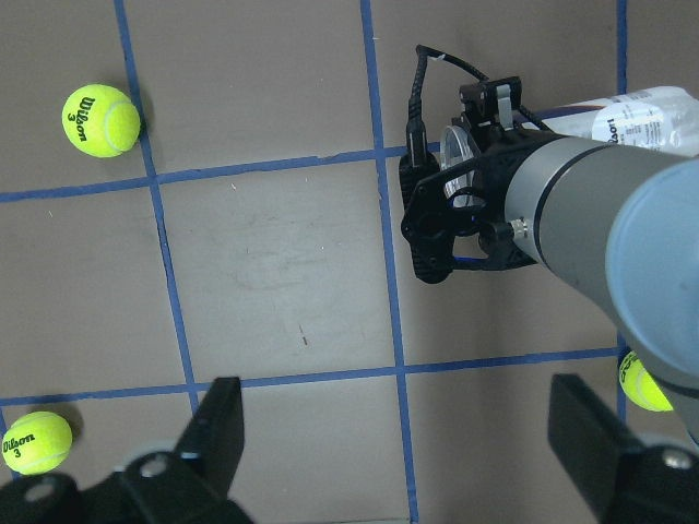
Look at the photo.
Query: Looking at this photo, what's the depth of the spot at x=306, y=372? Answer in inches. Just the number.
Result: 22.4
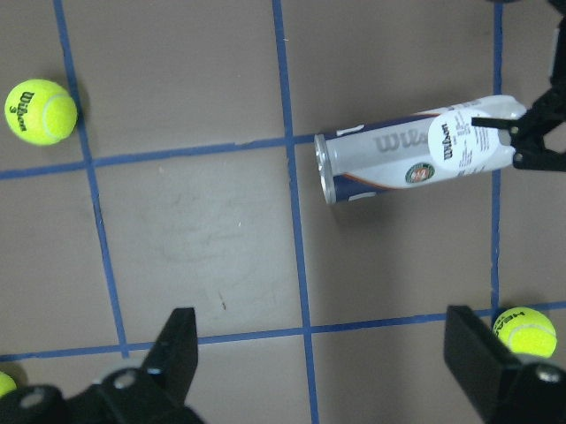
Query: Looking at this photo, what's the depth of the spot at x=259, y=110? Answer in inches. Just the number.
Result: 18.5
